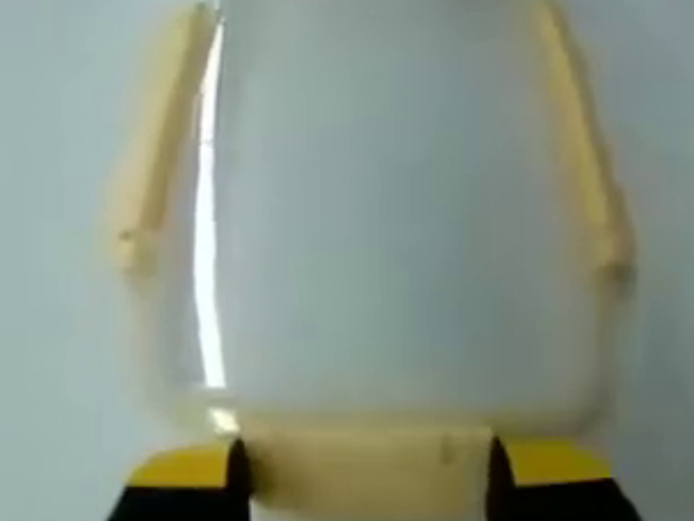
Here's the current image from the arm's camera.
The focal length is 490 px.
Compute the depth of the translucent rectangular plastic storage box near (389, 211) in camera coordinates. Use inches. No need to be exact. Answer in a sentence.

The translucent rectangular plastic storage box near (389, 211) appears at a camera distance of 6 in.

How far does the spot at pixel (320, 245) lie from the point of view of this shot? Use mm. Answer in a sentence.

Looking through the camera, the spot at pixel (320, 245) is about 150 mm away.

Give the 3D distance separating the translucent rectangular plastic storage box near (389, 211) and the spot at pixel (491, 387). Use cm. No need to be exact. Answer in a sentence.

Taking depth into account, the translucent rectangular plastic storage box near (389, 211) and the spot at pixel (491, 387) are 6 cm apart.

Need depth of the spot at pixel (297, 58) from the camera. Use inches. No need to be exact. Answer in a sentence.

The range from the camera to the spot at pixel (297, 58) is 7 in.

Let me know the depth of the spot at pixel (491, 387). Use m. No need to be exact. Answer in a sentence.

The distance between the lens and the spot at pixel (491, 387) is 0.13 m.

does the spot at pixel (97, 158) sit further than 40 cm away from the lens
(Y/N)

N

